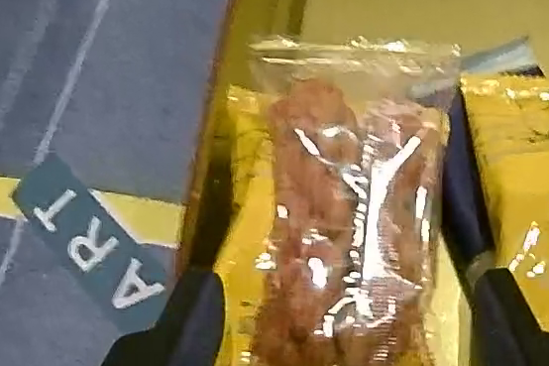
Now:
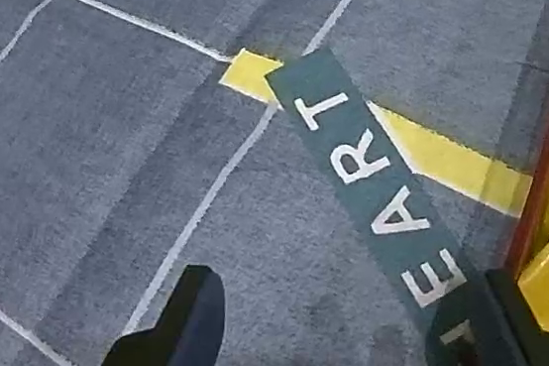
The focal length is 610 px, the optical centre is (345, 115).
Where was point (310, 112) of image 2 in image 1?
[47, 216]
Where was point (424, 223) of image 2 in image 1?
[158, 287]
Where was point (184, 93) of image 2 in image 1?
out of view
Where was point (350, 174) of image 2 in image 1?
[87, 261]
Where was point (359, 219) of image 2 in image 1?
[101, 300]
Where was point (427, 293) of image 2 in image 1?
hidden
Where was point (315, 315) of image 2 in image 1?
out of view
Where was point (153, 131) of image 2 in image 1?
out of view
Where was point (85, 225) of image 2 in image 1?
out of view
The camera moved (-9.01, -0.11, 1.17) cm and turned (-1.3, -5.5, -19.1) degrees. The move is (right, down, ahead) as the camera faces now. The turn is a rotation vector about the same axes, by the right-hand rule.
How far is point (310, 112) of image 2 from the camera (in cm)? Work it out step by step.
In image 1: (47, 216)
Lens distortion: too large to triangulate
Depth ≈ 21.9 cm
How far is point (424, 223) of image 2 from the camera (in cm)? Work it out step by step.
In image 1: (158, 287)
Lens distortion: too large to triangulate
Depth ≈ 19.9 cm
